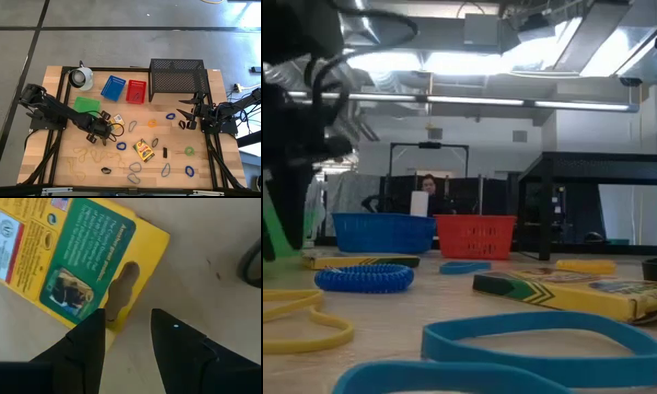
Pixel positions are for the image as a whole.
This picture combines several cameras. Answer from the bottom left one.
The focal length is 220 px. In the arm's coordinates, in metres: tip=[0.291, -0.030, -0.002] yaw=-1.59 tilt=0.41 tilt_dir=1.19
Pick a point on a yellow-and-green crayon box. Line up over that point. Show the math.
Yellow-and-green crayon box: pixel (58, 251)
Spot straight below the gripper: (129, 316)
Gap right in the image ≈ -0.040 m
Gap up in the image ≈ 0.032 m
Image right, in the arm's axes = (cos(yaw), sin(yaw)) = (cos(-1.59), sin(-1.59)) = (-0.019, -1.000)
Image up, in the arm's axes = (-sin(yaw), cos(yaw)) = (1.000, -0.019)
Move = gap right × image right + gap up × image up = -0.040 × (-0.019, -1.000) + 0.032 × (1.000, -0.019) = (0.033, 0.039) m
New position = tip + move = (0.291, -0.030) + (0.033, 0.039) = (0.324, 0.009) m
Length of the move = √(0.033² + 0.039²) = 0.051 m
Lined up to begin with (within 0.02 m)? 0.051 ≥ 0.02, so no
